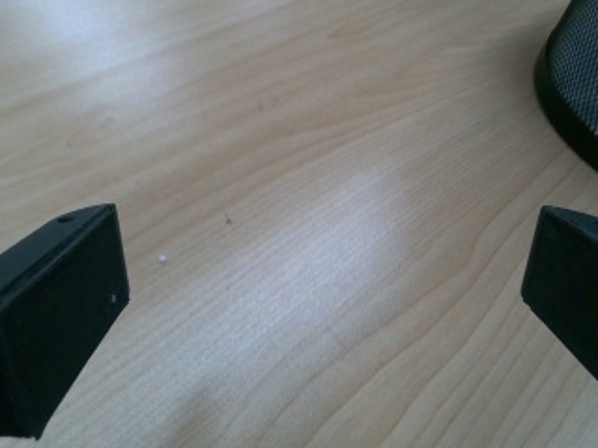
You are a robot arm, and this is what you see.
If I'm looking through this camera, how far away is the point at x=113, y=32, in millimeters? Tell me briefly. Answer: From the viewpoint of this photo, the point at x=113, y=32 is 257 millimeters away.
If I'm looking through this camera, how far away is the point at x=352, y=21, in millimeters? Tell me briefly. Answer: From the viewpoint of this photo, the point at x=352, y=21 is 288 millimeters away.
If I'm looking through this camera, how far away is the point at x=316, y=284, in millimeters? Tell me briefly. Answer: From the viewpoint of this photo, the point at x=316, y=284 is 179 millimeters away.
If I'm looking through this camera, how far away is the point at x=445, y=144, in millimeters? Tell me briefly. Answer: From the viewpoint of this photo, the point at x=445, y=144 is 232 millimeters away.
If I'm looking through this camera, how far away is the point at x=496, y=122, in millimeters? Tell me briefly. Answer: From the viewpoint of this photo, the point at x=496, y=122 is 247 millimeters away.
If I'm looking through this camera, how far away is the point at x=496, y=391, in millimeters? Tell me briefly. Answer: From the viewpoint of this photo, the point at x=496, y=391 is 162 millimeters away.
